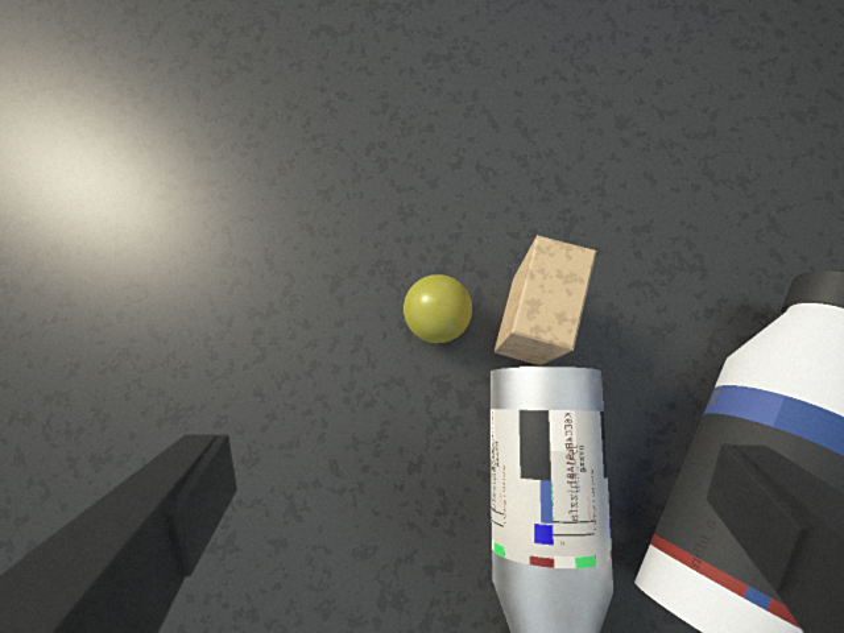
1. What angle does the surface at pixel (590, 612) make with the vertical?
57 degrees
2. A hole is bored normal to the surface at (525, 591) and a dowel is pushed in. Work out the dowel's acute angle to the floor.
54 degrees
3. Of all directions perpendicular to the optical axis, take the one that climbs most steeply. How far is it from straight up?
79 degrees
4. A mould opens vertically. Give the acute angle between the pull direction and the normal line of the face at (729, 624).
23 degrees
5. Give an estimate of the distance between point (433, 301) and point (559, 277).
51 millimeters
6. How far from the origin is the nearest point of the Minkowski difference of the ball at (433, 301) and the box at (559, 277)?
14 millimeters
